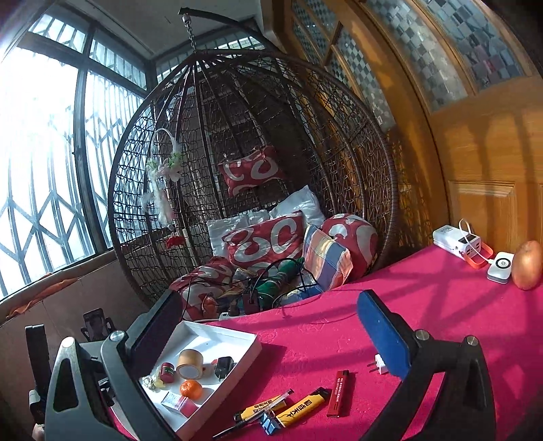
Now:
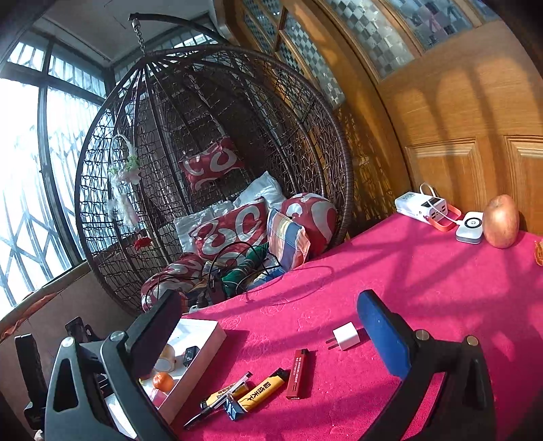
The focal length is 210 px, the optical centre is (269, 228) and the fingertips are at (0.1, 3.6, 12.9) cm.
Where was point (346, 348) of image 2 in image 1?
[384, 372]
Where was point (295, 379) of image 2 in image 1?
[337, 398]
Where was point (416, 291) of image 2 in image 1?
[449, 323]
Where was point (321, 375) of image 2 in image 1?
[360, 395]
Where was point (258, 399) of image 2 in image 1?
[297, 415]
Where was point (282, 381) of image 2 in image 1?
[323, 400]
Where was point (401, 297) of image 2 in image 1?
[436, 327]
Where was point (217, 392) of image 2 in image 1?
[253, 406]
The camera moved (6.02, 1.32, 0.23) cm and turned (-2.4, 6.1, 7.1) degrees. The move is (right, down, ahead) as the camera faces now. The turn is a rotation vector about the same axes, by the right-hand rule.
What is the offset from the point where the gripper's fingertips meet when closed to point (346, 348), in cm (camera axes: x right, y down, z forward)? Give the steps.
Same point in image 1: (384, 372)
Lens distortion: too large to triangulate
Estimated depth ≈ 23.0 cm
Right of the camera ≈ 10.1 cm
Down from the camera ≈ 15.8 cm
From the fingertips = (right, down, depth) - fingertips = (10.1, 15.8, 23.0) - (0.1, 3.6, 12.9) = (10.0, 12.2, 10.1) cm
Between the fingers? no
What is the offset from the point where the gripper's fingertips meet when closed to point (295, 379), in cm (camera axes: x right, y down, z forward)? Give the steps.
Same point in image 1: (337, 398)
Lens distortion: too large to triangulate
Estimated depth ≈ 21.0 cm
Right of the camera ≈ 3.2 cm
Down from the camera ≈ 18.8 cm
From the fingertips = (right, down, depth) - fingertips = (3.2, 18.8, 21.0) - (0.1, 3.6, 12.9) = (3.1, 15.2, 8.1) cm
Between the fingers? no
